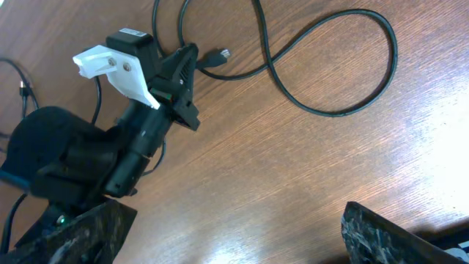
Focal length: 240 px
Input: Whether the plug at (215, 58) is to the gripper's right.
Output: nope
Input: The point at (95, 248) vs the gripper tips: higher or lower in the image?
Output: In the image, the point at (95, 248) appears lower than the gripper tips.
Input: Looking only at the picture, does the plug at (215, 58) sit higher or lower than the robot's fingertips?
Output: In the picture, the plug at (215, 58) appears higher than the robot's fingertips.
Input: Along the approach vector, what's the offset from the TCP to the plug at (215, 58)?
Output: Still 28 cm.
